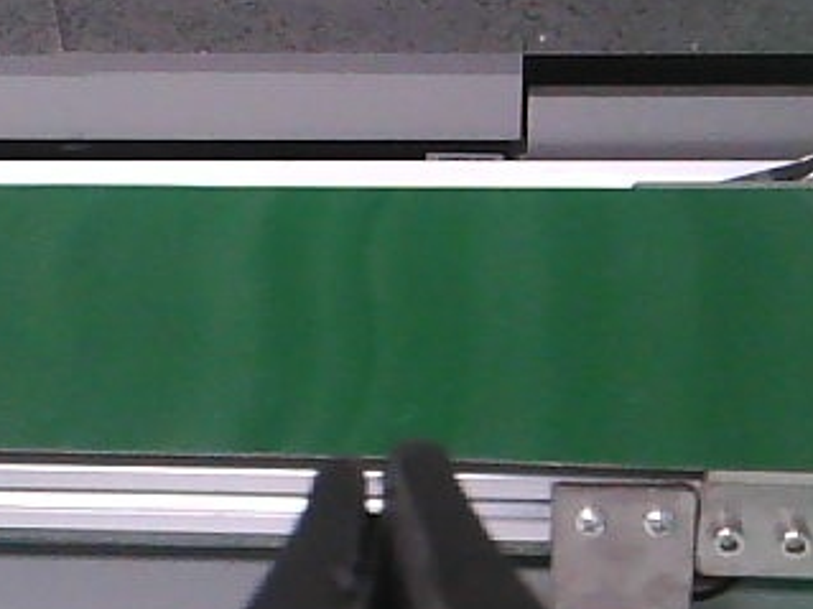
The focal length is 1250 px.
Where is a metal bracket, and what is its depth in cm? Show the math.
Position in the image: (623, 538)
Edge pixels: (554, 593), (691, 593)
Apparent span = 691 - 554 = 137 px
Physical span ≈ 3.3 cm
Distance from the camera = focal length · physical span / apparent span = 1250 · 3.3 / 137 = 30.1 cm
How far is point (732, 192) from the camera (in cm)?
42.0
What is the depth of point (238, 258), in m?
0.39
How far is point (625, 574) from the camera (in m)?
0.30
